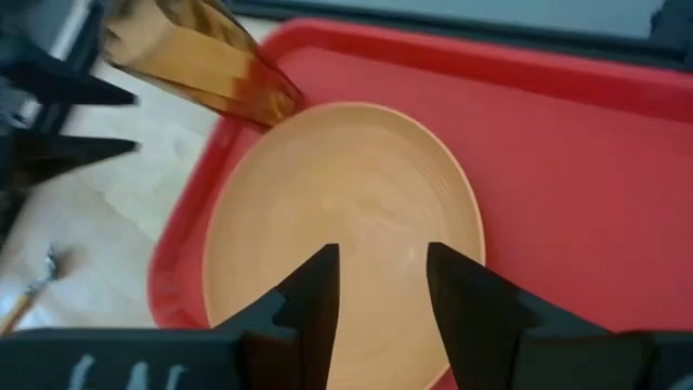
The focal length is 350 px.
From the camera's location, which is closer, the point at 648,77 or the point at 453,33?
the point at 648,77

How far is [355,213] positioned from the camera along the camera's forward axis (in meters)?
0.315

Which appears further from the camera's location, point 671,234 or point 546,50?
point 546,50

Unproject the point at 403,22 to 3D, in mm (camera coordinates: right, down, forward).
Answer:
(55, -171, 339)

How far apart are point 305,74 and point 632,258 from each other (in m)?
0.337

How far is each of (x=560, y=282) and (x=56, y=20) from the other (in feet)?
2.886

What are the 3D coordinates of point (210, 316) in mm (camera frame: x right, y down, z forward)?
(-124, 108, 313)

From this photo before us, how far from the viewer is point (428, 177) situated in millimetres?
279

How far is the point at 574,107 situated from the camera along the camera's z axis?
25.9 centimetres

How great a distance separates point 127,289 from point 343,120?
334 mm

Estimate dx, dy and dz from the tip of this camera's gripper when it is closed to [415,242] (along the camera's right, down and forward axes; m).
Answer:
(0.044, 0.018, 0.169)

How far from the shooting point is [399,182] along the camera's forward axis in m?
0.298

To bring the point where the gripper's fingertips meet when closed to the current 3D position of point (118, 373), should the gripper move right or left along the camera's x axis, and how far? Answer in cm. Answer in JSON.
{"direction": "left", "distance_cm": 3.4}

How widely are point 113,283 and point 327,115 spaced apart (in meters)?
0.347

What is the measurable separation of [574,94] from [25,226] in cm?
76.3

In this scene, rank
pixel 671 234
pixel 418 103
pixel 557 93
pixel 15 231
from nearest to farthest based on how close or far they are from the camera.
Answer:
pixel 671 234
pixel 557 93
pixel 418 103
pixel 15 231

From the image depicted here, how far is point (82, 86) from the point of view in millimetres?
273

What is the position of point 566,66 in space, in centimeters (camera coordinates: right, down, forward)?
(16.0, -9.5, 25.1)

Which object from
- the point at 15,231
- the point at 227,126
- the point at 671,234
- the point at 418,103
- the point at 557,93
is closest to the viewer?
the point at 671,234

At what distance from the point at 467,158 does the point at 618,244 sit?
0.118 m

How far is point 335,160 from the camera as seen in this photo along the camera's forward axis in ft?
1.104

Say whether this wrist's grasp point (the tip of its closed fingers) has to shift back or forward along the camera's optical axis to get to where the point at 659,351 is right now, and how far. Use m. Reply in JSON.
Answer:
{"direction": "back", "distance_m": 0.075}

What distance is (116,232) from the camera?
45.3 cm

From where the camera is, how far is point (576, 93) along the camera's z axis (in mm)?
255

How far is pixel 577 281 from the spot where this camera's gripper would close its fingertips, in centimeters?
19.0

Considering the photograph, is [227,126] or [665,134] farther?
[227,126]

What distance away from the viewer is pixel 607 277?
0.727 feet
